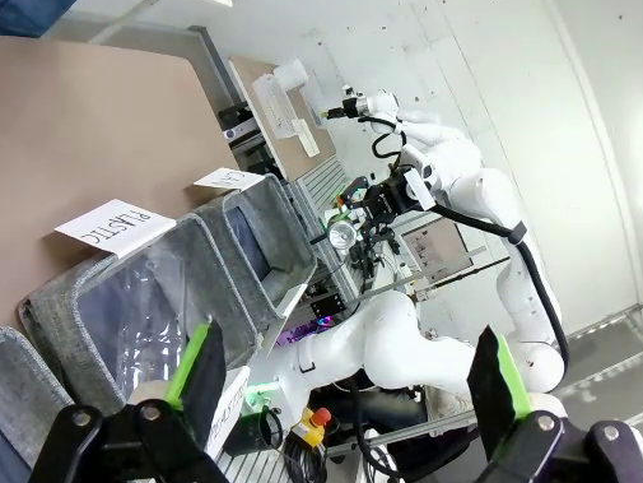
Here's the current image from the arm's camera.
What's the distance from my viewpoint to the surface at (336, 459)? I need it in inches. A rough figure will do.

Somewhere near 49 in.

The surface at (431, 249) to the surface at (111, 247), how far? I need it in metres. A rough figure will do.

About 2.39 m apart.

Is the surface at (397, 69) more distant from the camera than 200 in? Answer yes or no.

No.

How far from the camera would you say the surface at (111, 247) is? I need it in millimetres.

Approximately 460 mm.

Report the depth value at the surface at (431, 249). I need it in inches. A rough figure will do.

Depth: 106 in.

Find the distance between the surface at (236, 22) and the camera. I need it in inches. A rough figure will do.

The depth is 134 in.

